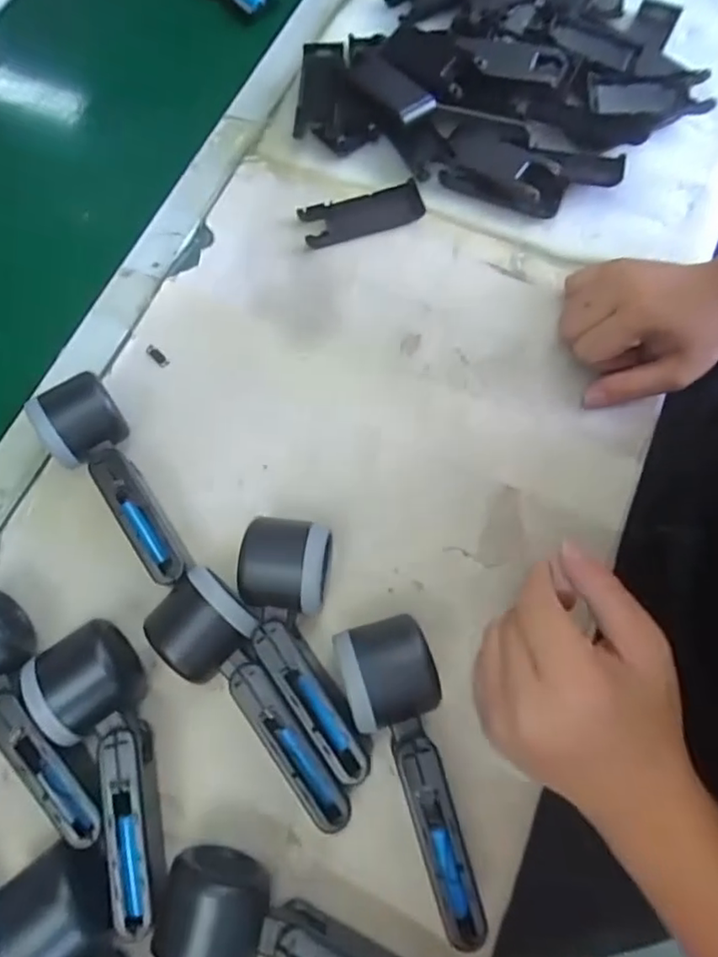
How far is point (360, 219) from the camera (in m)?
0.497
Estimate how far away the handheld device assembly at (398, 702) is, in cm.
34.6
